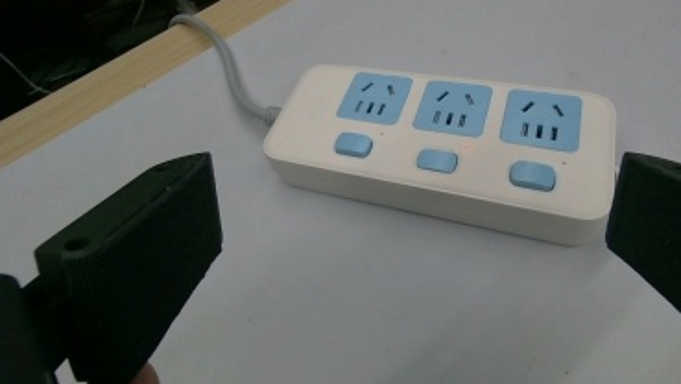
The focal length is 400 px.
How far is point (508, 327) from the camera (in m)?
0.167
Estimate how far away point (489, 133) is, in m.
0.188
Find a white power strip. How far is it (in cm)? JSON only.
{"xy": [486, 154], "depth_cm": 18.2}
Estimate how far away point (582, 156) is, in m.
0.174
